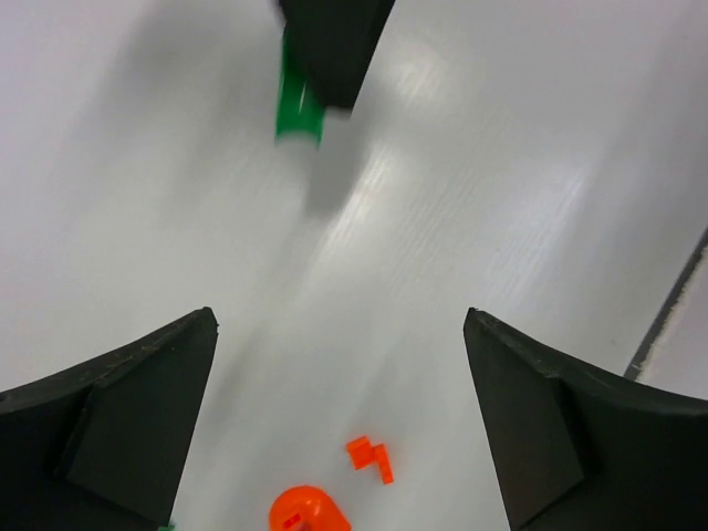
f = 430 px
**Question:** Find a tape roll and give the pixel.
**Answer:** not in this picture

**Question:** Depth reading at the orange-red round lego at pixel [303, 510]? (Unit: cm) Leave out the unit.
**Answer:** 28.8

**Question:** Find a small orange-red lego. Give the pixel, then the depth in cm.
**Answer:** [368, 456], 29.2 cm

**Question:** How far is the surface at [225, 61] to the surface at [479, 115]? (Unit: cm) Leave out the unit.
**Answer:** 17.7

